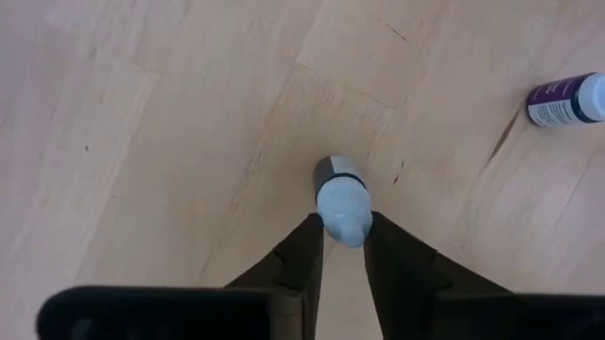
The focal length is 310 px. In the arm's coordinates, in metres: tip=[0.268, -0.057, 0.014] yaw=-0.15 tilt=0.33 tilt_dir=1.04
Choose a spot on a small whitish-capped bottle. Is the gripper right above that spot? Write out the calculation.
Small whitish-capped bottle: pixel (340, 200)
Where the gripper would land: (333, 226)
Gap right in the picture ≈ -0.003 m
Gap up in the picture ≈ 0.012 m
Picture right, in the arm's axes = (cos(yaw), sin(yaw)) = (cos(-0.15), sin(-0.15)) = (0.989, -0.149)
Picture up, in the arm's axes = (-sin(yaw), cos(yaw)) = (0.149, 0.989)
Move = gap right * picture right + gap up * picture up = -0.003 * (0.989, -0.149) + 0.012 * (0.149, 0.989) = (-0.001, 0.012) m
Target = tip + move = (0.268, -0.057) + (-0.001, 0.012) = (0.267, -0.045) m
Distance to move = sqrt((-0.001)^2 + 0.012^2) = 0.012 m
Lined up (within 0.02 m)? 0.012 < 0.02, so yes
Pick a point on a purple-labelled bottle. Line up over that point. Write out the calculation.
Purple-labelled bottle: pixel (563, 100)
Where the gripper would land: (333, 226)
Gap right in the picture ≈ 0.091 m
Gap up in the picture ≈ 0.047 m
Picture right, in the arm's axes = (cos(yaw), sin(yaw)) = (cos(-0.15), sin(-0.15)) = (0.989, -0.149)
Picture up, in the arm's axes = (-sin(yaw), cos(yaw)) = (0.149, 0.989)
Move = gap right * picture right + gap up * picture up = 0.091 * (0.989, -0.149) + 0.047 * (0.149, 0.989) = (0.097, 0.033) m
Target = tip + move = (0.268, -0.057) + (0.097, 0.033) = (0.365, -0.024) m
Distance to move = sqrt(0.097^2 + 0.033^2) = 0.102 m
Lined up to begin with (within 0.02 m)? 0.102 >= 0.02, so no
